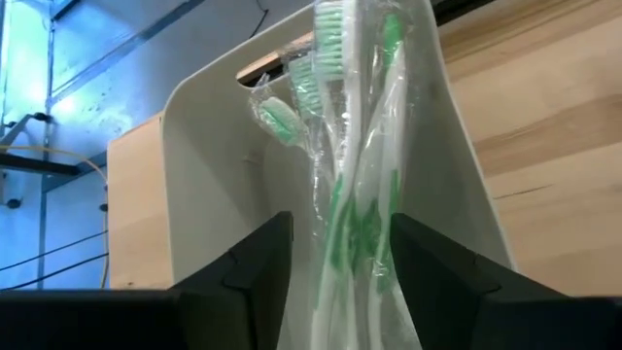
**Question:** Depth estimate for the spot at pixel <34, 154>, please. [inches] No need to be exact. Just the number.
**Answer:** 85

**Question:** The spot at pixel <433, 26> is less than 5.9 inches from camera, true?
**Answer:** yep

**Question:** How far are the spot at pixel <153, 267> and the spot at pixel <134, 64> from each other? [inches] No need to be exact. Just the number.
**Answer:** 79

**Question:** Give the depth of the spot at pixel <219, 168> relative to the camera. [inches] No need to be exact. Just the number.
**Answer:** 7

